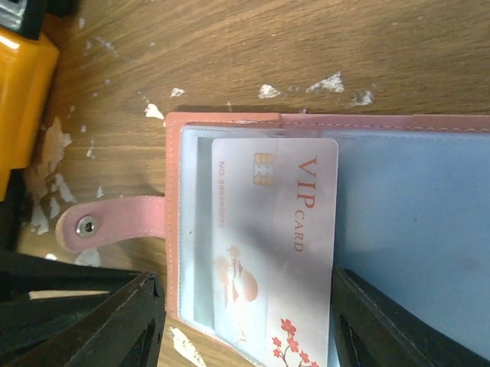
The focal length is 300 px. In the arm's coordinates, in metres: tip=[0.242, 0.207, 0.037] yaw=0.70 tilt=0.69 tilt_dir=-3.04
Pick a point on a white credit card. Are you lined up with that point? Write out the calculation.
White credit card: pixel (276, 229)
Where the gripper would land, going straight down: (267, 274)
Offset right in the picture: about 0.004 m
Offset up in the picture: about 0.017 m
Picture right, in the arm's axes = (cos(yaw), sin(yaw)) = (cos(0.70), sin(0.70)) = (0.765, 0.644)
Picture up, in the arm's axes = (-sin(yaw), cos(yaw)) = (-0.644, 0.765)
Move = offset right * picture right + offset up * picture up = 0.004 * (0.765, 0.644) + 0.017 * (-0.644, 0.765) = (-0.008, 0.016) m
Target = tip + move = (0.242, 0.207) + (-0.008, 0.016) = (0.234, 0.223) m
Distance to move = sqrt((-0.008)^2 + 0.016^2) = 0.018 m
Lined up (within 0.02 m)? 0.018 < 0.02, so yes
